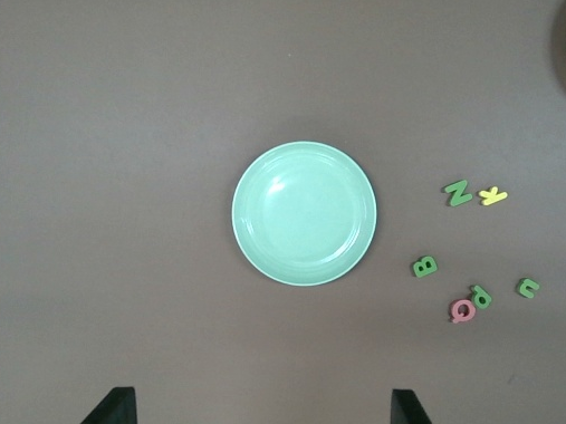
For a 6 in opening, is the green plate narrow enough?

no

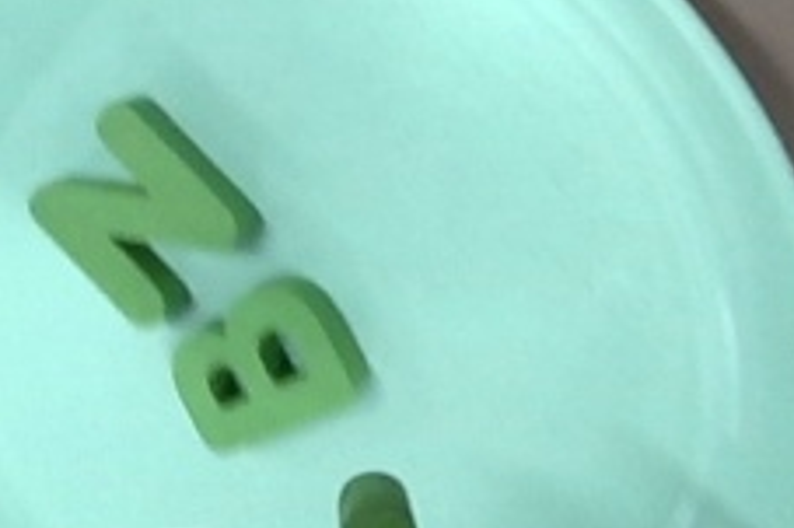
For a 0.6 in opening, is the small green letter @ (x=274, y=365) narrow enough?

no

